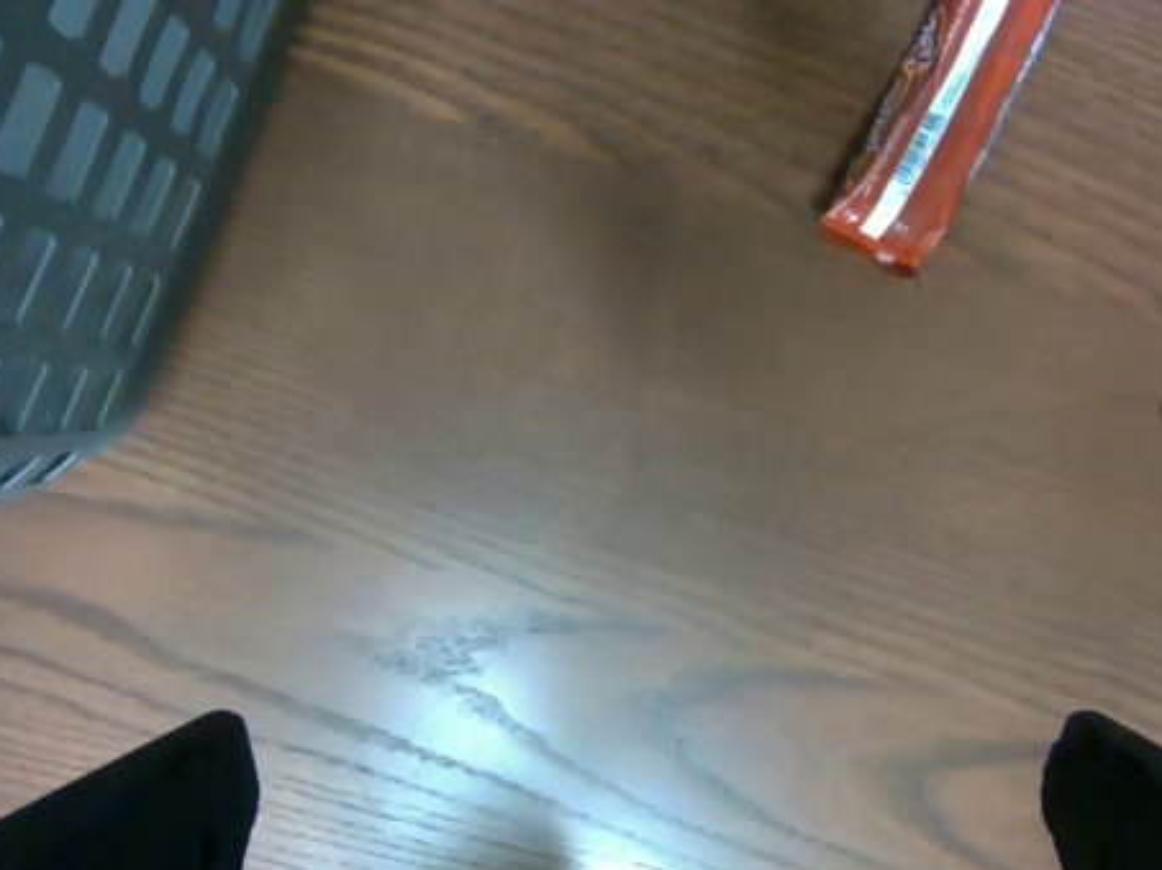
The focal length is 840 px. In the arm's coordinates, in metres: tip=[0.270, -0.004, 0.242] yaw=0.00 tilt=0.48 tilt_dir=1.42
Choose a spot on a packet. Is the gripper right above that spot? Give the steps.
Packet: at (976, 50)
Going straight down, the gripper lands at: (597, 553)
Error right in the picture ≈ 0.145 m
Error up in the picture ≈ 0.200 m
Picture right, in the arm's axes = (cos(yaw), sin(yaw)) = (cos(0.00), sin(0.00)) = (1.000, 0.000)
Picture up, in the arm's axes = (-sin(yaw), cos(yaw)) = (0.000, 1.000)
Move = error right × picture right + error up × picture up = 0.145 × (1.000, 0.000) + 0.200 × (0.000, 1.000) = (0.145, 0.200) m
Goal = tip + move = (0.270, -0.004) + (0.145, 0.200) = (0.415, 0.196) m
Length of the move = √(0.145² + 0.200²) = 0.247 m
Lined up (within 0.02 m)? 0.247 ≥ 0.02, so no
